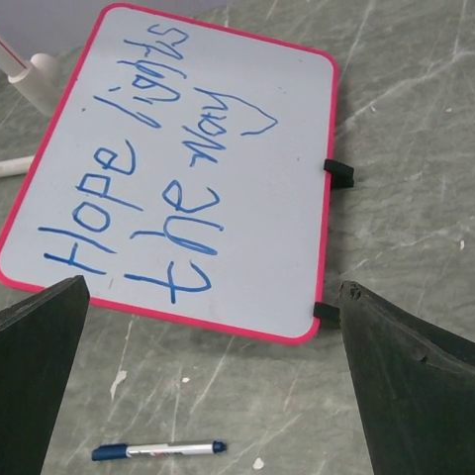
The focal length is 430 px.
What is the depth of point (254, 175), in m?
0.421
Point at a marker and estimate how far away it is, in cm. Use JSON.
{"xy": [115, 450], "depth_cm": 42.3}
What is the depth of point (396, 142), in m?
0.453
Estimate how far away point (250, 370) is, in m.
0.411
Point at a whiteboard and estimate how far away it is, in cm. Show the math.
Location: (170, 207)
Edge pixels: (43, 140), (328, 200)
Span in the image = sqrt((328 - 43)^2 + (200 - 140)^2) = 291 px
Real span ≈ 27.8 cm
Depth = focal length * real span / span in the image = 430 * 27.8 / 291 = 41.1 cm
